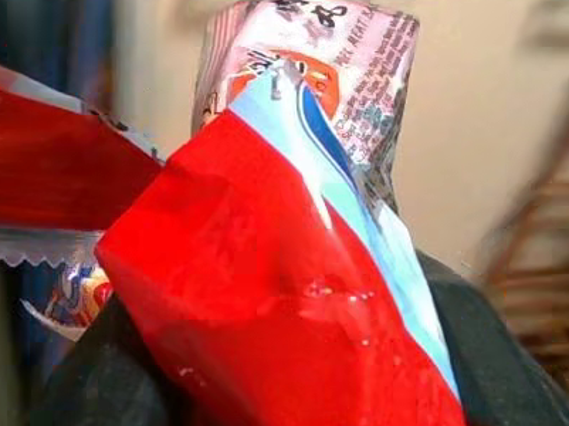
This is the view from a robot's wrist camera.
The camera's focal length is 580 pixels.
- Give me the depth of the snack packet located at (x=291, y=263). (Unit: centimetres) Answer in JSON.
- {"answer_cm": 5.8}
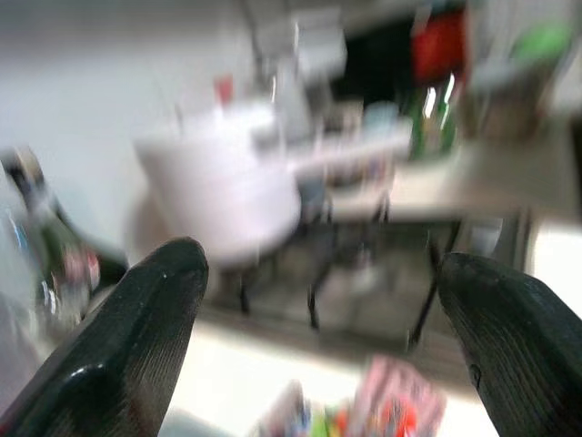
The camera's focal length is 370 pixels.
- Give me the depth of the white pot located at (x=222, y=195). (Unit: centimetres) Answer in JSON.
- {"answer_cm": 37.2}
